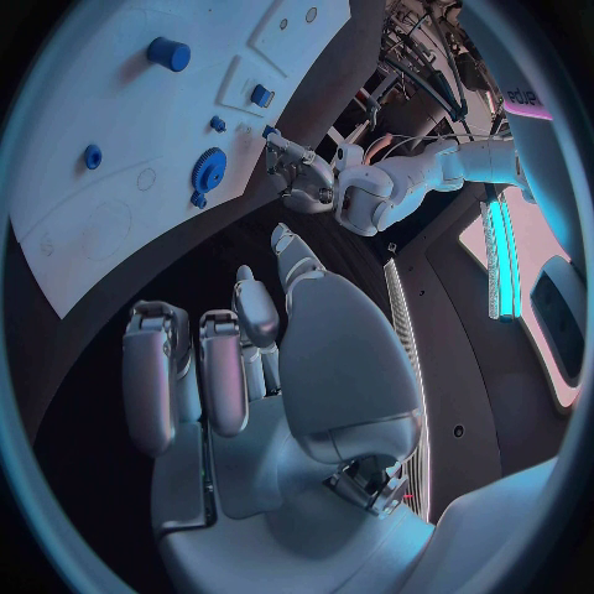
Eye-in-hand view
Input: How much extra distance from the camera does the spot at pixel (339,135) have compared with the spot at pixel (145,233) in cm? Answer in JSON.
Output: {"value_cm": 112.1}
Input: How much extra distance from the camera does the spot at pixel (421,378) have compared with the spot at pixel (230,175) in cm? Answer in JSON.
Output: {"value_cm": 97.0}
Input: How much extra distance from the camera does the spot at pixel (405,236) have compared with the spot at pixel (245,183) in cm? Answer in JSON.
Output: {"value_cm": 230.8}
Input: how far away is the spot at pixel (172,157) from the camera in this shot
Measure in cm. Answer in JSON.
Output: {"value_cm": 13.6}
